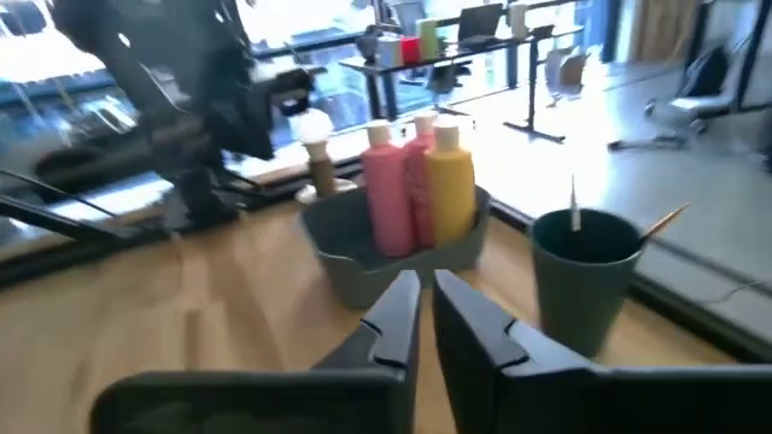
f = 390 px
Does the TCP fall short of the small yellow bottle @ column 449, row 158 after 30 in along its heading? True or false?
False.

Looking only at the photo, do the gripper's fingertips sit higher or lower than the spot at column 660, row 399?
Higher.

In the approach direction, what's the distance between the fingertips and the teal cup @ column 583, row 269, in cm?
14 cm.

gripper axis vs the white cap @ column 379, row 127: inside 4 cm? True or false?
True.

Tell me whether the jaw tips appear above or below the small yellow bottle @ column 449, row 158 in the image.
Below.

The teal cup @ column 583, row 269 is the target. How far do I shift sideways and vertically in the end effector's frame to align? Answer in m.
0.12 m to the right / 0.07 m down.

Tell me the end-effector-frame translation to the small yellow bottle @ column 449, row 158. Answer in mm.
44 mm to the right / 26 mm down / 286 mm forward.

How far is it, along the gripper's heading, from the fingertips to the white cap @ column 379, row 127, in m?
0.33 m.

